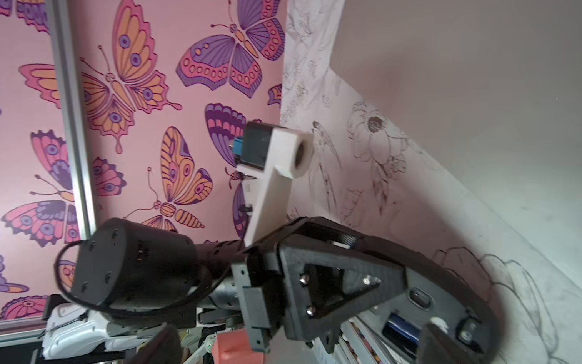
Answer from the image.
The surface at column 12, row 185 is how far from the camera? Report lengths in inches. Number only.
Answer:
20.7
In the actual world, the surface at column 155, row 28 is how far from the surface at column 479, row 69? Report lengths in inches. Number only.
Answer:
22.7
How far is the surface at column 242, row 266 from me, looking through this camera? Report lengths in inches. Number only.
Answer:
6.6
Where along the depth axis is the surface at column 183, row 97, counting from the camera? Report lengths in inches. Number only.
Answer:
22.6
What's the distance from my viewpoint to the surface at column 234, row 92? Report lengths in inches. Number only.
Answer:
23.8
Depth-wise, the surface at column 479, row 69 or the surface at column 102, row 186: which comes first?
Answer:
surface at column 479, row 69
